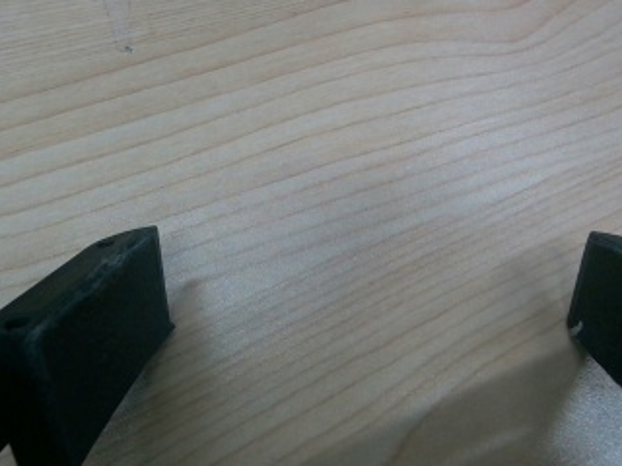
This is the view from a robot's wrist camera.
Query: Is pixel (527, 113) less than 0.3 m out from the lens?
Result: yes
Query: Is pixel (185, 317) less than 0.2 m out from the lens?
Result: yes
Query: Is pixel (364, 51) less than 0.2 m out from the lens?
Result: yes
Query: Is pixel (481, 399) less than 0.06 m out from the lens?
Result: no
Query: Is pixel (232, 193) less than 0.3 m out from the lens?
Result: yes
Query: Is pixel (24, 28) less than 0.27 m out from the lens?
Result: yes
